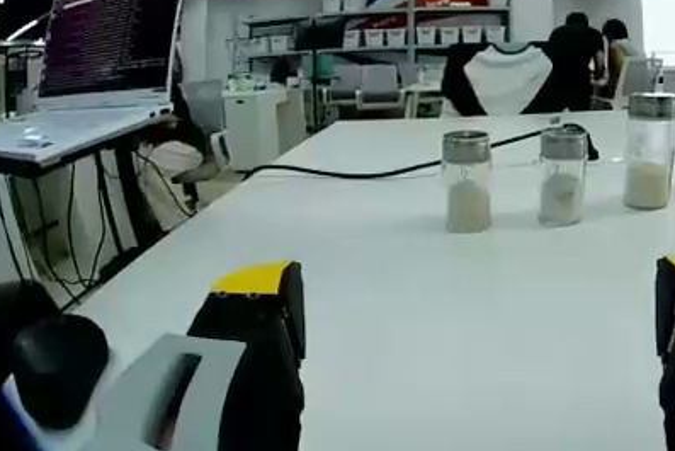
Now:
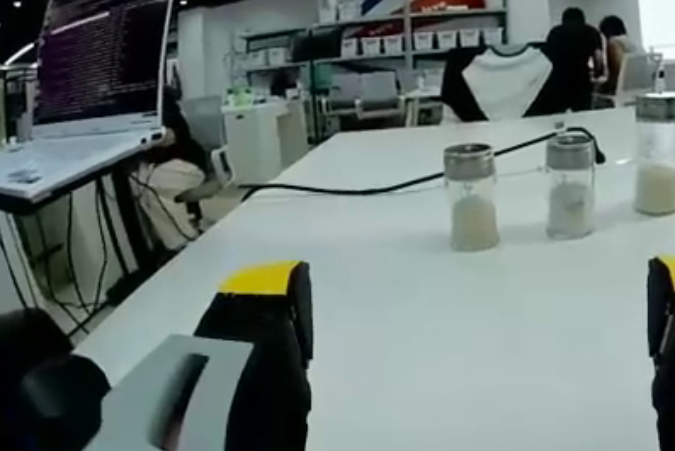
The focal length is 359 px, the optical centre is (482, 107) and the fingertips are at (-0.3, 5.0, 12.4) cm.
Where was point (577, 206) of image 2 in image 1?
[567, 196]
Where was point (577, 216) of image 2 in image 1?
[567, 206]
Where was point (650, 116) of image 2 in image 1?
[642, 114]
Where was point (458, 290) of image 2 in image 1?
[450, 268]
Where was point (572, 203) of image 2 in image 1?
[562, 193]
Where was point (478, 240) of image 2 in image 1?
[471, 223]
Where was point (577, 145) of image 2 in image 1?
[571, 136]
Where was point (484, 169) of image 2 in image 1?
[481, 155]
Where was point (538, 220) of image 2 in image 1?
[530, 208]
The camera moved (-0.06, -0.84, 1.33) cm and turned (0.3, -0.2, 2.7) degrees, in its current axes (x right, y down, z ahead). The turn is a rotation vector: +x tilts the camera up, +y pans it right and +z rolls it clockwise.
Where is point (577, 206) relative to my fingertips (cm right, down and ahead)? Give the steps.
In image 1: (567, 196)
Lens distortion: too large to triangulate
Estimated depth ≈ 30.4 cm
Right of the camera ≈ 8.5 cm
Down from the camera ≈ 8.9 cm
Offset = (right, down, depth) - fingertips = (8.5, 8.9, 30.4) - (-0.3, 5.0, 12.4) = (8.8, 3.9, 18.0) cm
Between the fingers? no
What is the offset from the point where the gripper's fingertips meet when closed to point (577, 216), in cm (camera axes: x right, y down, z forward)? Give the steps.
In image 1: (567, 206)
Lens distortion: too large to triangulate
Estimated depth ≈ 30.5 cm
Right of the camera ≈ 8.5 cm
Down from the camera ≈ 9.9 cm
Offset = (right, down, depth) - fingertips = (8.5, 9.9, 30.5) - (-0.3, 5.0, 12.4) = (8.8, 4.9, 18.1) cm
Between the fingers? no
